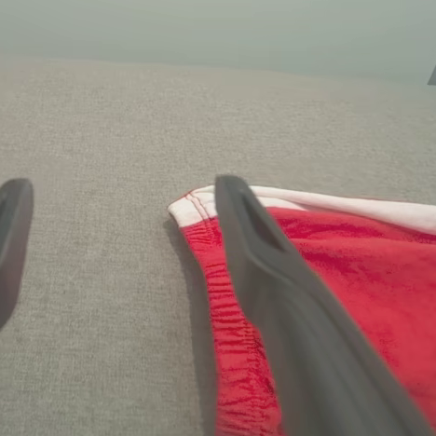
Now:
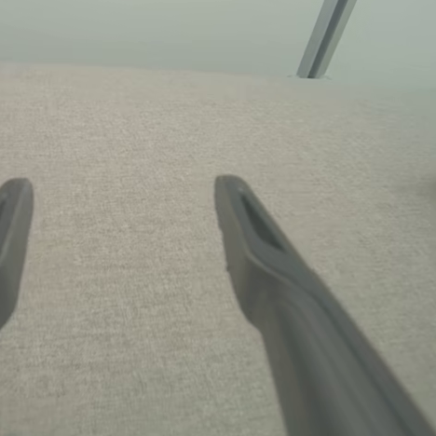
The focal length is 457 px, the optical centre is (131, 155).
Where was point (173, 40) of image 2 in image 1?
[301, 48]
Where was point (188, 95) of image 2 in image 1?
[324, 93]
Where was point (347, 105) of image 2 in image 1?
out of view
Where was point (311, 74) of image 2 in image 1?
out of view
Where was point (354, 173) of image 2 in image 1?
out of view
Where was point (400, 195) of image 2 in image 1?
out of view
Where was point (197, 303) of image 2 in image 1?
hidden
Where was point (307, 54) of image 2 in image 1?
out of view
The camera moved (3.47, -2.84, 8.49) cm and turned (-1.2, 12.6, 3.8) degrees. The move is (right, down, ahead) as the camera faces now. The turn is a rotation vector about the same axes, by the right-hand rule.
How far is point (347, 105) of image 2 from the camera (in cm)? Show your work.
Match in image 1: out of view, so can't triangulate
Depth by eye ≈ 43.0 cm
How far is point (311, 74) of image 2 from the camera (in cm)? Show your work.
Match in image 1: out of view, so can't triangulate
Depth by eye ≈ 85.2 cm
